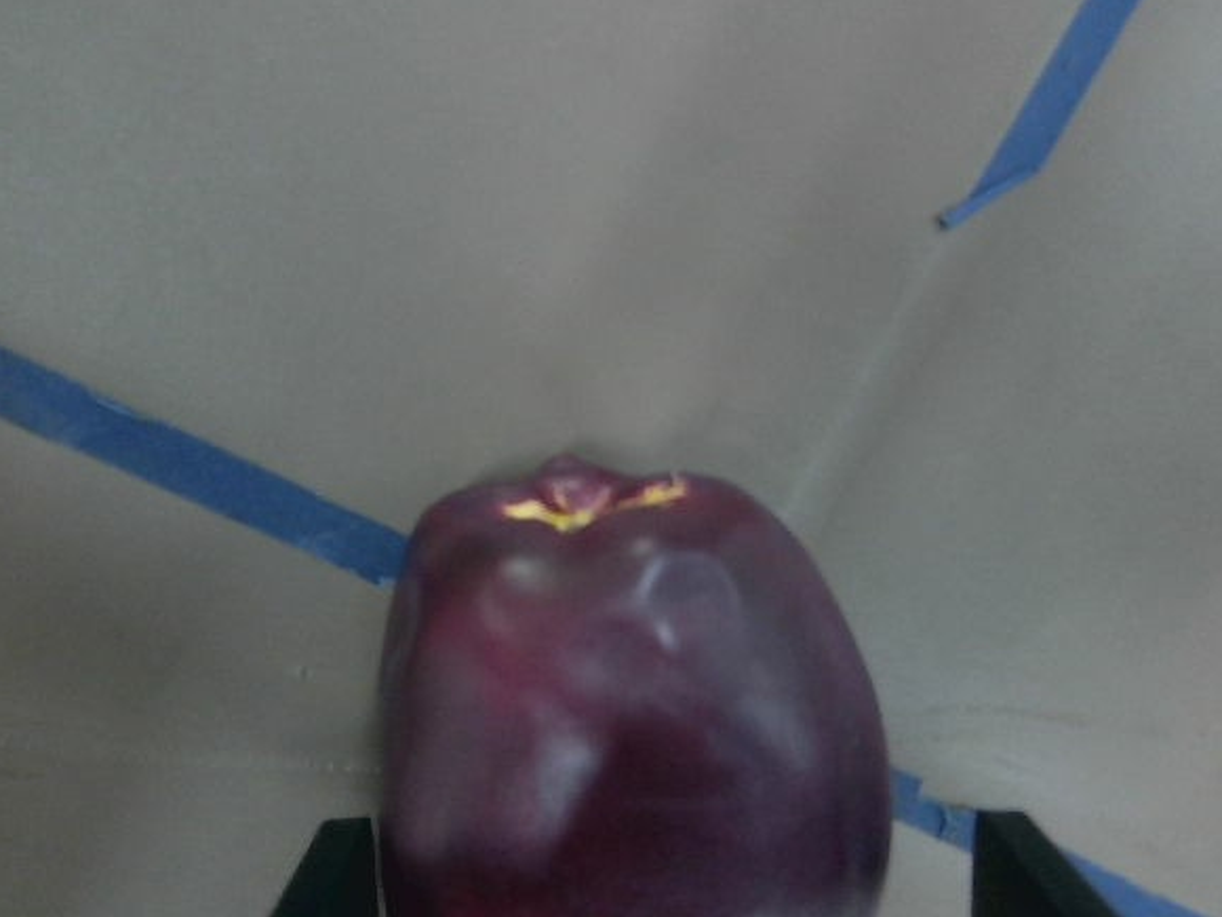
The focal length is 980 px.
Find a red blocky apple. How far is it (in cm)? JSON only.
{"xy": [639, 776], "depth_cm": 14.8}
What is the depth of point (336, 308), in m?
0.158
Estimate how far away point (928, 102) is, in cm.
17.3
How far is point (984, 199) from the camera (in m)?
0.179
